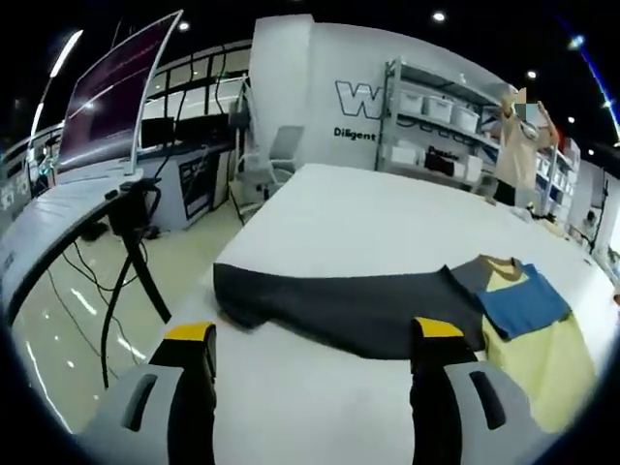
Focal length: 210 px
how far away is the surface at (x=239, y=68) from the camera in this shot
(A) 2.32 m
(B) 0.31 m
(C) 0.60 m
(D) 1.18 m
(A)
Please compare the surface at (x=146, y=154) and the dark sleeve near (x=339, y=305) and say which is nearer to the camera.
(A) the surface at (x=146, y=154)
(B) the dark sleeve near (x=339, y=305)
(B)
What distance separates the surface at (x=146, y=154) from the surface at (x=168, y=208)?
(A) 1.35 m
(B) 0.73 m
(B)
How far apart, point to point, are the surface at (x=318, y=79) and the dark sleeve near (x=339, y=305)?
(A) 2.65 m
(B) 1.35 m
(C) 0.69 m
(A)
How much greater is the camera distance to the surface at (x=267, y=139) than to the surface at (x=392, y=231)?
(A) 1.78 m
(B) 0.92 m
(A)
is the surface at (x=460, y=114) further away than 4 m from cam
(A) No
(B) Yes
(A)
